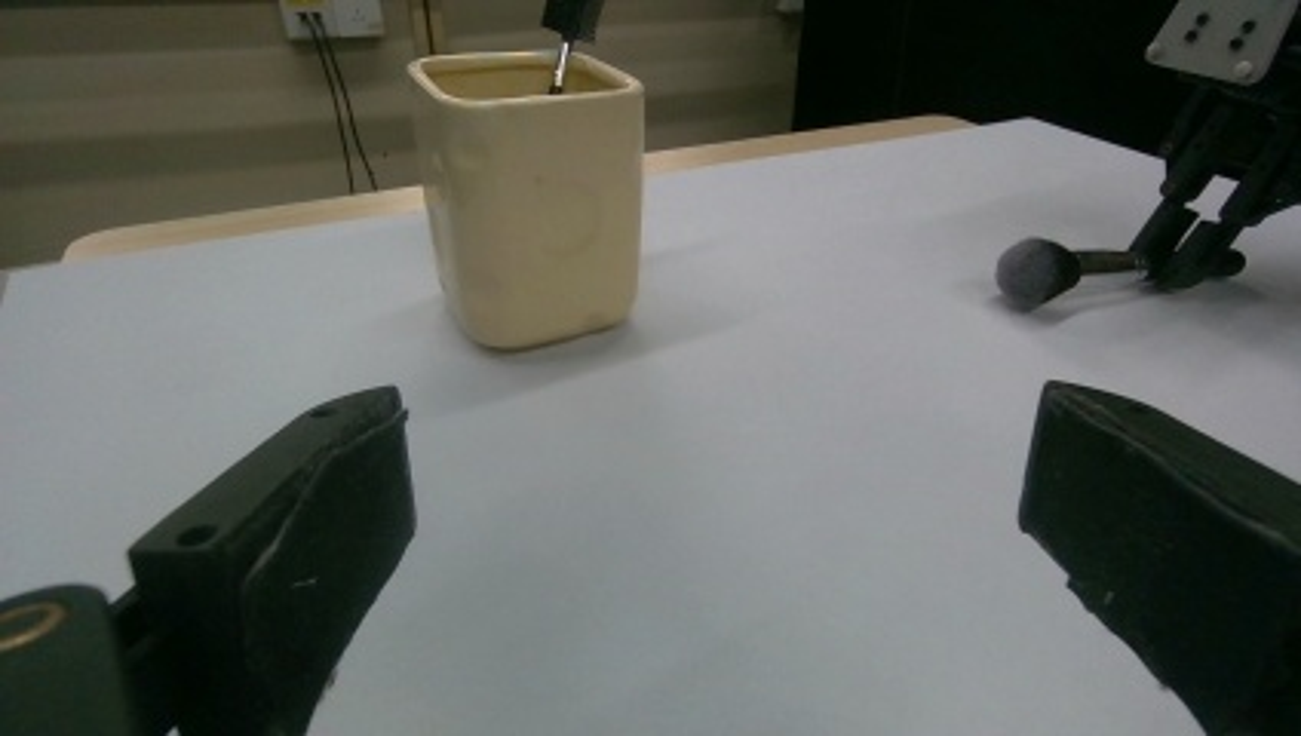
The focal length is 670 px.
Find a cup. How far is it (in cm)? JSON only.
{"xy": [529, 154], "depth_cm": 24.4}
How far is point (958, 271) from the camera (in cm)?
38.1
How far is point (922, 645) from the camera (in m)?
0.189
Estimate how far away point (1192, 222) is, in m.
0.366
